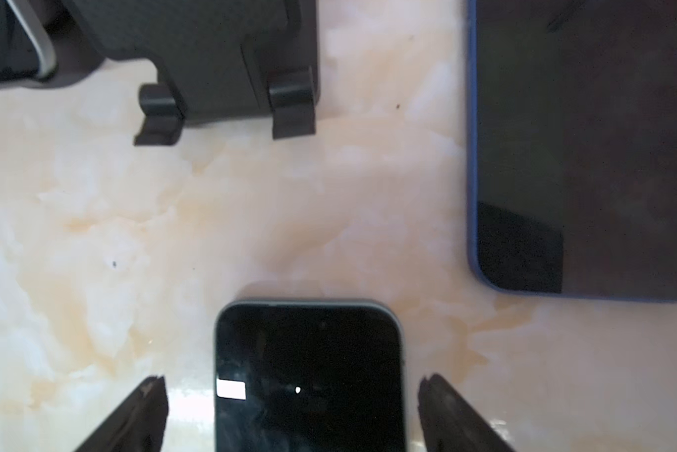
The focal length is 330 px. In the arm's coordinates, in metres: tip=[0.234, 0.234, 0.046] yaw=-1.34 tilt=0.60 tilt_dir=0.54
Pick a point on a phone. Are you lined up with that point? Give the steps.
Phone: pixel (308, 372)
Going straight down, the gripper lands at: (303, 358)
Error right in the image ≈ 0.002 m
Error up in the image ≈ -0.005 m
Image right, in the arm's axes = (cos(yaw), sin(yaw)) = (cos(-1.34), sin(-1.34)) = (0.229, -0.973)
Image up, in the arm's axes = (-sin(yaw), cos(yaw)) = (0.973, 0.229)
Move = error right × image right + error up × image up = 0.002 × (0.229, -0.973) + (-0.005) × (0.973, 0.229) = (-0.004, -0.003) m
New position = tip + move = (0.234, 0.234) + (-0.004, -0.003) = (0.230, 0.231) m
Length of the move = √((-0.004)² + (-0.003)²) = 0.005 m
Lined up (within 0.02 m)? 0.005 < 0.02, so yes
